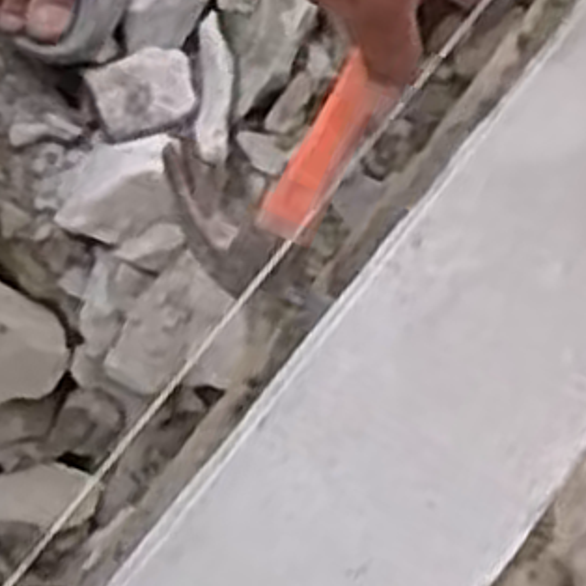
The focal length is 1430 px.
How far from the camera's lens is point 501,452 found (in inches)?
19.53

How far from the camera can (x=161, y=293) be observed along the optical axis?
2.722 ft

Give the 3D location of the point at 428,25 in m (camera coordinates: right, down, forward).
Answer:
(0.051, -0.101, 0.545)

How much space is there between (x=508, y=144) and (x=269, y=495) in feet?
0.49

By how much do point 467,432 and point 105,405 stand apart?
1.443 feet

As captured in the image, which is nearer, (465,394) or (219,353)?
(465,394)

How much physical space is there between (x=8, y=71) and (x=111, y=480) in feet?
0.90

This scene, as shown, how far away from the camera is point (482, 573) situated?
485 mm

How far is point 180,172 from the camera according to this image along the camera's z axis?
2.088 ft

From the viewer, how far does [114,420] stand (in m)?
0.90

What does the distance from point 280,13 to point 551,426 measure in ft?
1.44

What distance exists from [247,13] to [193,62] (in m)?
0.05

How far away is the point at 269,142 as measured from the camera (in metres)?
0.90

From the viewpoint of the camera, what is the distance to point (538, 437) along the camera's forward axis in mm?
498

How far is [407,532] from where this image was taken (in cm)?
48.8

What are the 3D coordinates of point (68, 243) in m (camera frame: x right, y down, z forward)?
(-0.140, -0.031, 0.883)

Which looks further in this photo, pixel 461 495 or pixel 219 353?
pixel 219 353

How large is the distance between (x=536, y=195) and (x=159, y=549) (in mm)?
180

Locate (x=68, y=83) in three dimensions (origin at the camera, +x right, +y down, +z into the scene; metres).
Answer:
(-0.152, -0.143, 0.960)

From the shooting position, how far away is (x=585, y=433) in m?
0.50
